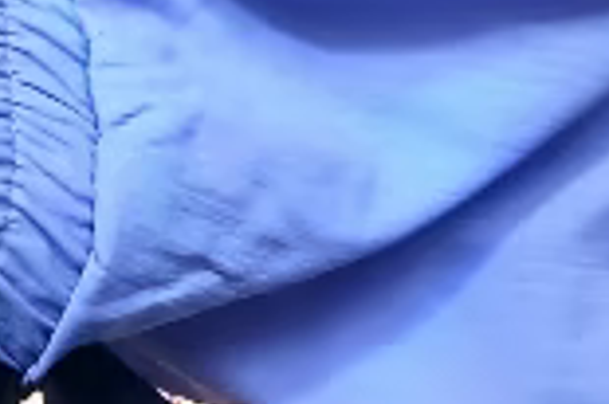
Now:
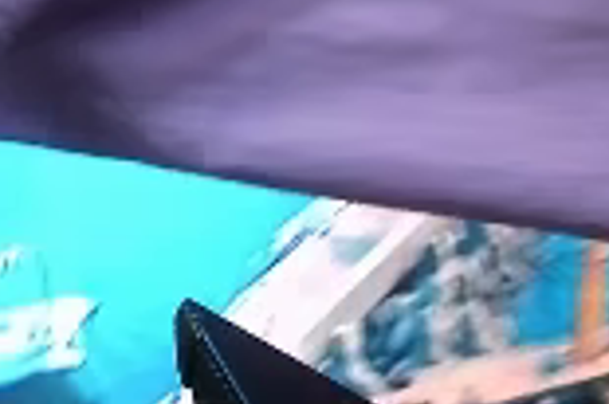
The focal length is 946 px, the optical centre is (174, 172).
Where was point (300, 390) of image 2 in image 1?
on the gripper
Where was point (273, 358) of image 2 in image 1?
on the gripper
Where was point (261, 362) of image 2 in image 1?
on the gripper
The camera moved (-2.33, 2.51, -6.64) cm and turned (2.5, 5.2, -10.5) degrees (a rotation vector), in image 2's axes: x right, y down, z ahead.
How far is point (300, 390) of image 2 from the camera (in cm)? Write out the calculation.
Match in image 1: it moves with the camera, so can't triangulate
Depth ≈ 12.6 cm
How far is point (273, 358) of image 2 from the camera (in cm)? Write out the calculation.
Match in image 1: it moves with the camera, so can't triangulate
Depth ≈ 13.7 cm
